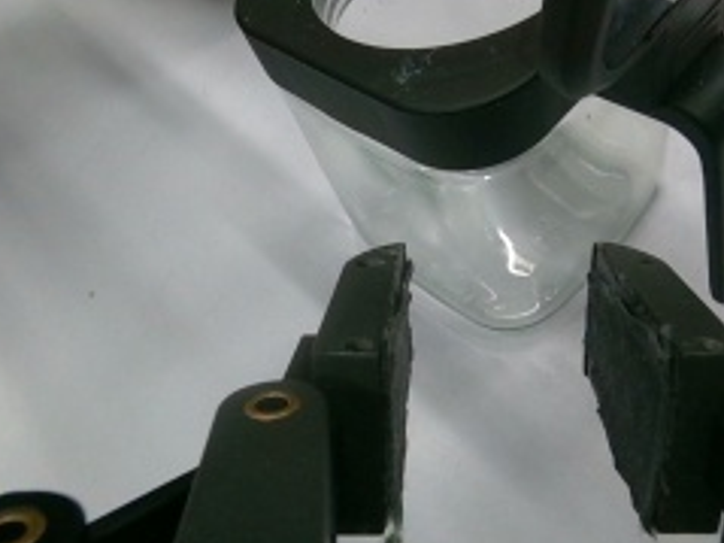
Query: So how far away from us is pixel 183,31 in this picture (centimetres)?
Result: Roughly 29.0 centimetres.
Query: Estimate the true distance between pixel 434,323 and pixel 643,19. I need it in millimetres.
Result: Roughly 112 millimetres.
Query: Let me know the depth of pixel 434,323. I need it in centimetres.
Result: Roughly 17.6 centimetres.
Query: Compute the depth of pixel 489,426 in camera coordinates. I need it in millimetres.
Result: Roughly 156 millimetres.
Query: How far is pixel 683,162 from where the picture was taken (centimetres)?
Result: Roughly 17.8 centimetres.
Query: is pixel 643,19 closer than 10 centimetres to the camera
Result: Yes.
